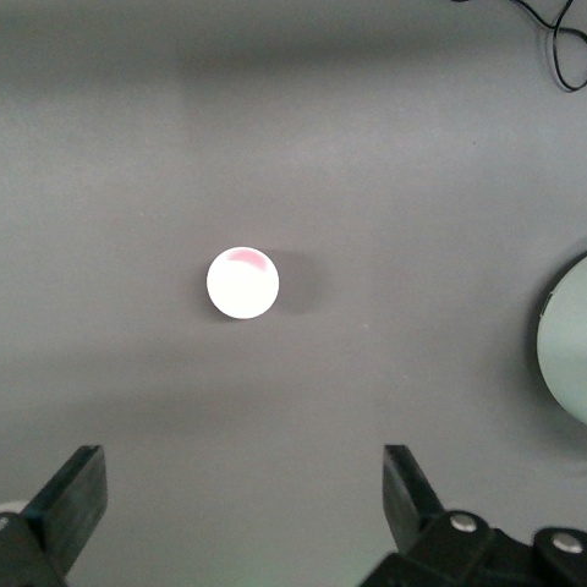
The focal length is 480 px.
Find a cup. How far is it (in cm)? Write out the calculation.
Pixel: (242, 281)
Edges: (206, 283), (279, 283)
Apparent span = 279 - 206 = 73 px
True span ≈ 8.7 cm
Depth = focal length * true span / apparent span = 480 * 8.7 / 73 = 57.2 cm
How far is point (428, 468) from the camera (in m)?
0.638
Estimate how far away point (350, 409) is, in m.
0.622
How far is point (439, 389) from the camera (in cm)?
61.7
